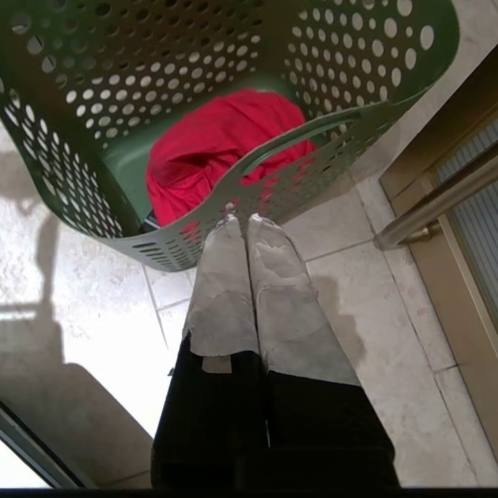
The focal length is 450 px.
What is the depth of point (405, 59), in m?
0.448
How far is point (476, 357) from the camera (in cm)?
58.9
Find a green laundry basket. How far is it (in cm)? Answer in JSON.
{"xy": [96, 70], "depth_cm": 52.8}
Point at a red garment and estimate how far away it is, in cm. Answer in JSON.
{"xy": [243, 118], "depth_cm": 61.0}
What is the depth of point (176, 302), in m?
0.637
